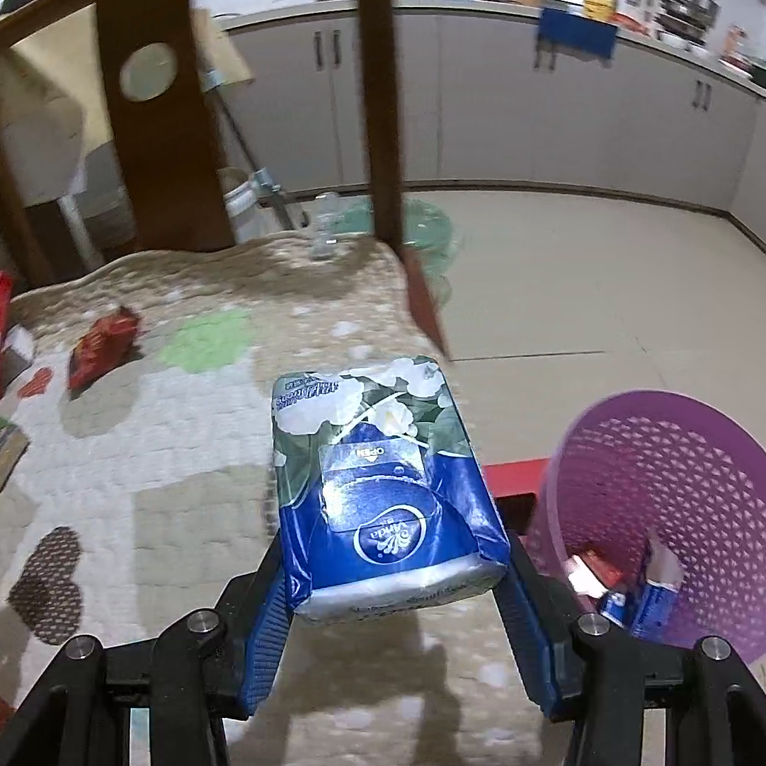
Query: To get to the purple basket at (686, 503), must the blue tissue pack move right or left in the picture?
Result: right
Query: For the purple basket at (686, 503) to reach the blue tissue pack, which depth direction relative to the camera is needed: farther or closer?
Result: closer
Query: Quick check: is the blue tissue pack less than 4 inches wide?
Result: Yes
